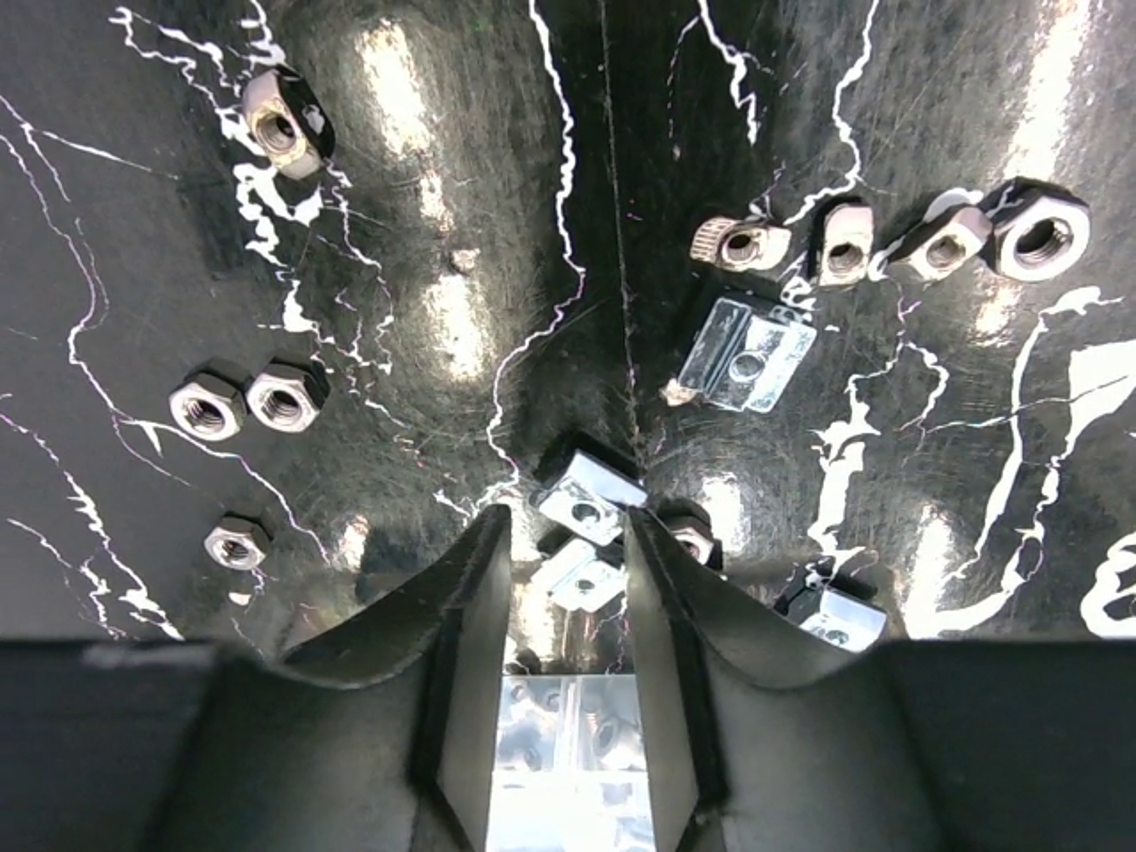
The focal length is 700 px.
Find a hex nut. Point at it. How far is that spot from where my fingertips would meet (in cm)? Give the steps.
Where the fingertips would meet: at (566, 524), depth: about 14.9 cm
Hex nut: at (238, 542), depth: about 16.9 cm
Forward = object depth - fingertip depth = 16.9 - 14.9 = 2.0 cm
Right of the fingertips: about -8.1 cm
Down from the fingertips: about 0.7 cm
Straight-line distance = sqrt(forward^2 + right^2 + down^2) = sqrt(2.0^2 + (-8.1)^2 + 0.7^2) = 8.4 cm
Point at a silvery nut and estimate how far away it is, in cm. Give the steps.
Pixel: (206, 407)
Edges: (184, 383), (235, 433)
Size in the image = sqrt((235 - 184)^2 + (433 - 383)^2) = 71 px
Actual size: about 1.4 cm
Distance = focal length * actual size / size in the image = 700 * 1.4 / 71 = 13.8 cm
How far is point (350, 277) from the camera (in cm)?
12.9
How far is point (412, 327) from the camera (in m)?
0.13
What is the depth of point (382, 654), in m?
0.07
